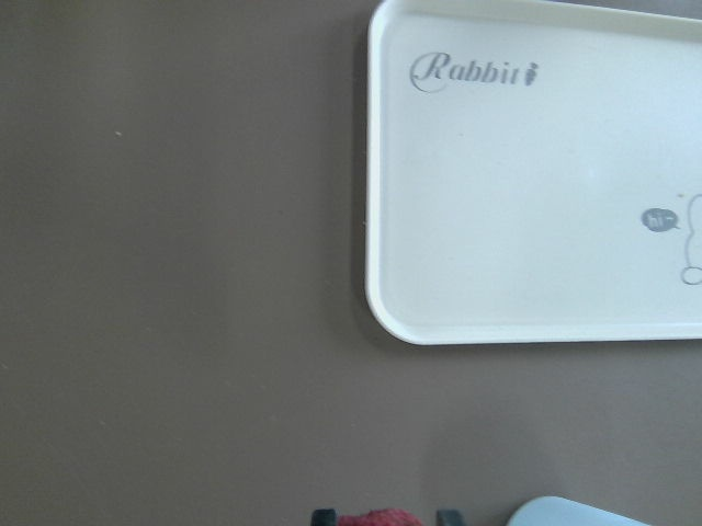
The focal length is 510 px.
- I want to know how far point column 554, row 41 is from the camera.
- 0.342 m
- Of point column 69, row 143 and point column 682, row 358, which has the smaller depth?
- Point column 69, row 143
- How distant is point column 519, row 323 from point column 173, row 175?
- 0.222 m
- is point column 173, row 175 closer than 0.1 m to the camera
- No
